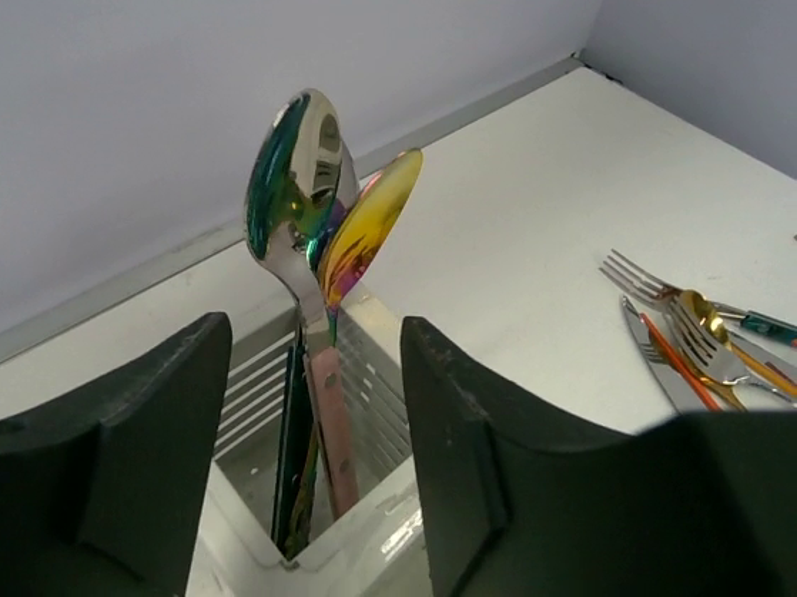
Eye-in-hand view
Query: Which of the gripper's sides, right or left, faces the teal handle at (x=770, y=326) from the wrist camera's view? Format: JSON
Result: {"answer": "right"}
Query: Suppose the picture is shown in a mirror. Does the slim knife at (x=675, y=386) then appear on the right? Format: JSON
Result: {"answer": "no"}
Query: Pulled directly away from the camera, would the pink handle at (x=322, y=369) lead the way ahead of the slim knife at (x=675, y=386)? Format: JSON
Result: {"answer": "no"}
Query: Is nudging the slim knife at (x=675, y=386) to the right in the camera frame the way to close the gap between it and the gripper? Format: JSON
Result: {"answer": "no"}
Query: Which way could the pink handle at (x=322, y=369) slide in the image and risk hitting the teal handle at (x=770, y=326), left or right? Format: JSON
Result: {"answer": "right"}
